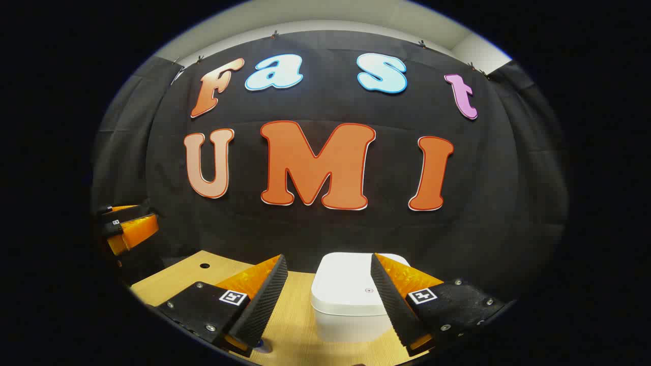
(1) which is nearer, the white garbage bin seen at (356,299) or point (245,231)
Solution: The white garbage bin seen at (356,299).
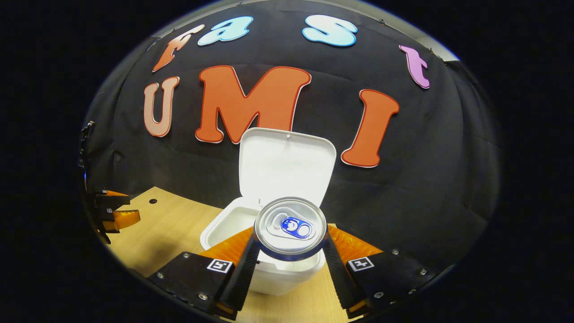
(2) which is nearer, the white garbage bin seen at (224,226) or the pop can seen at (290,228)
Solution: The pop can.
